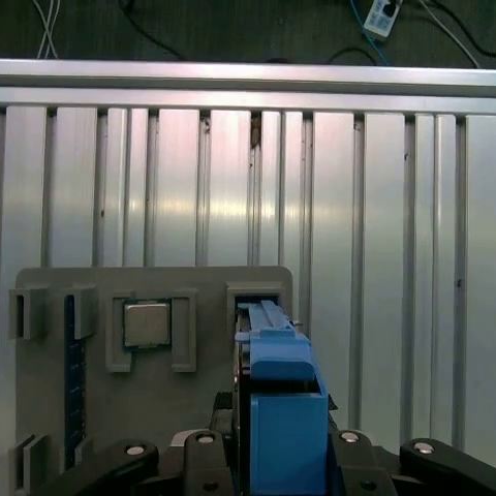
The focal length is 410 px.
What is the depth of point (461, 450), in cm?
30.9
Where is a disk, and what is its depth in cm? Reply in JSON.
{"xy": [277, 393], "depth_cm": 11.6}
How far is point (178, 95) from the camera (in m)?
0.318
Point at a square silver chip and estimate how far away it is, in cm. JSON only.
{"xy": [148, 323], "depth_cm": 29.6}
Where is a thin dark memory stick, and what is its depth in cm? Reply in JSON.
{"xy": [73, 383], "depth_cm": 28.7}
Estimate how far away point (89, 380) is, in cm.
30.4
